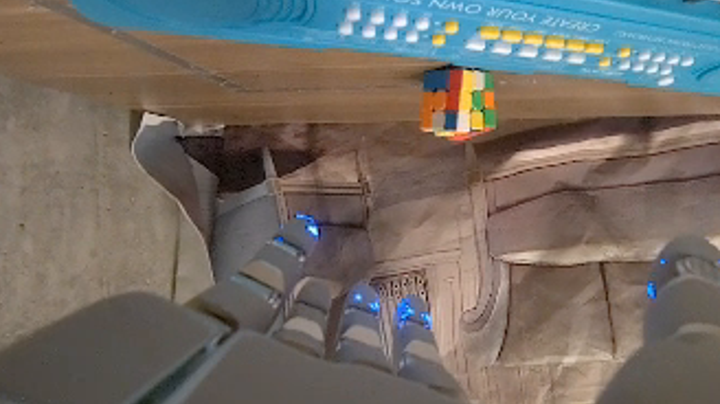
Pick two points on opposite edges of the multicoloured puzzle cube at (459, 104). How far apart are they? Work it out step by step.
Physical size ≈ 7.4 cm
Edges: (422, 104), (495, 104)
Apparent size = 495 - 422 = 73 px
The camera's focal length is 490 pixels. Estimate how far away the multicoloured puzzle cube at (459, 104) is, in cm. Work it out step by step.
Distance from the camera = focal length × physical size / apparent size = 490 × 7.4 / 73 = 49.7 cm
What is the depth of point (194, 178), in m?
0.850
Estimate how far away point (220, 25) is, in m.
0.224
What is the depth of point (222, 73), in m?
0.514
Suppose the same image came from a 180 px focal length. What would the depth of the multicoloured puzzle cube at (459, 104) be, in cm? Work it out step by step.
Distance from the camera = focal length × physical size / apparent size = 180 × 7.4 / 73 = 18.2 cm
